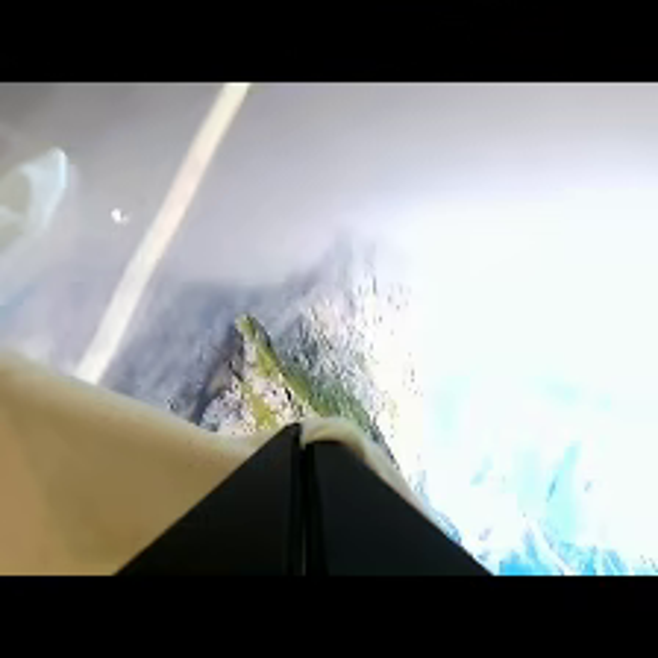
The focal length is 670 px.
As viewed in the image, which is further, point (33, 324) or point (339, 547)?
point (33, 324)

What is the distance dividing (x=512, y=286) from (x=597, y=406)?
5.24 inches

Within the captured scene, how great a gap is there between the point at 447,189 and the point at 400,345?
0.183 metres

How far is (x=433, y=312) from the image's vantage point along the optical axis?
1.953 feet

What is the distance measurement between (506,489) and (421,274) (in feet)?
0.730

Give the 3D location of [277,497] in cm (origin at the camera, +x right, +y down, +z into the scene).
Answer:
(-0.2, 2.4, 12.2)

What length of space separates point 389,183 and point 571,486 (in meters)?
0.369

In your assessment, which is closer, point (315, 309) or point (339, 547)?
point (339, 547)

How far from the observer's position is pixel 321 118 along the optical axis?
2.599ft

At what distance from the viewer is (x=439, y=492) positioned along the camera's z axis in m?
0.509

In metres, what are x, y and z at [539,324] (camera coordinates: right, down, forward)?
(0.206, -0.033, 0.548)

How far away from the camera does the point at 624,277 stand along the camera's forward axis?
534 millimetres

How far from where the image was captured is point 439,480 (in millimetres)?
513

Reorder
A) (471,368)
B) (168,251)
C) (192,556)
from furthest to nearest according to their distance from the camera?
(168,251), (471,368), (192,556)

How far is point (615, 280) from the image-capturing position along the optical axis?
21.11 inches

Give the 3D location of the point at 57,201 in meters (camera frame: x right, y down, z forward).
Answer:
(-0.302, -0.217, 0.889)

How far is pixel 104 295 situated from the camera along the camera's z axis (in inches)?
31.03

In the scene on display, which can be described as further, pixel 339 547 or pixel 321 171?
pixel 321 171

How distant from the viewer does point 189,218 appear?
0.795 m

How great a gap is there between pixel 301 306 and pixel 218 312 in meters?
0.096

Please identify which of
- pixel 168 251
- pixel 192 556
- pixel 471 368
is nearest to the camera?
pixel 192 556

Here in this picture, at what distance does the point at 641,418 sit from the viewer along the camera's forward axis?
1.564 ft

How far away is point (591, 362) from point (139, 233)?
0.534 metres
